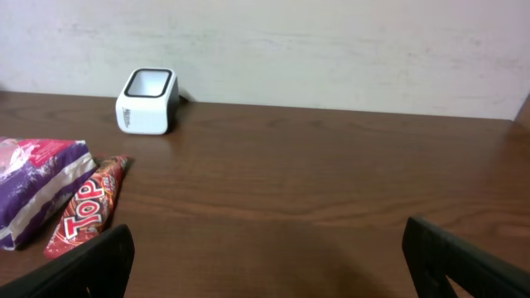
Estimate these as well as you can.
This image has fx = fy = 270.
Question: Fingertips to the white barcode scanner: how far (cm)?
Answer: 42.1 centimetres

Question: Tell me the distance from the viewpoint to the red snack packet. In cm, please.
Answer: 29.4 centimetres

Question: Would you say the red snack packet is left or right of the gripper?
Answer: left

